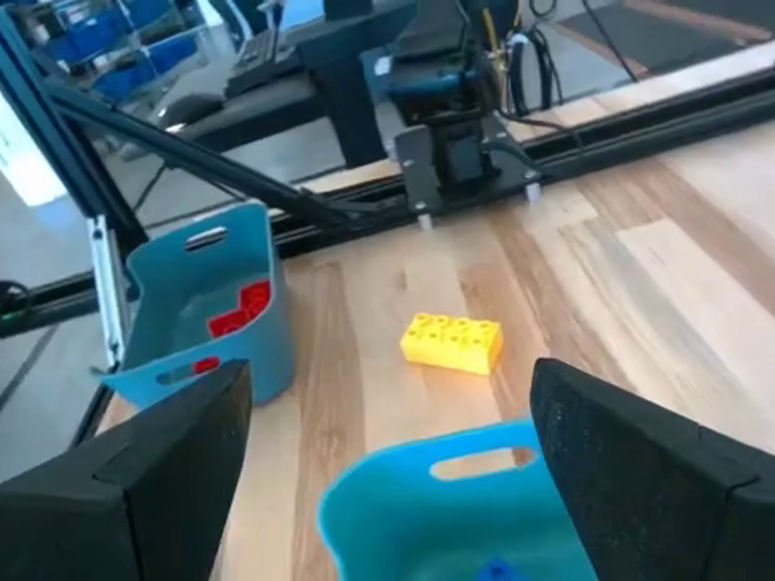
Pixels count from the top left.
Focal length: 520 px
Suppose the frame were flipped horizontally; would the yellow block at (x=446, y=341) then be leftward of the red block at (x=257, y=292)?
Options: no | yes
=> yes
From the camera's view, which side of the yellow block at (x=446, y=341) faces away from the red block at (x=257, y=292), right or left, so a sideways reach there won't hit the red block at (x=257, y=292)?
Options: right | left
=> right
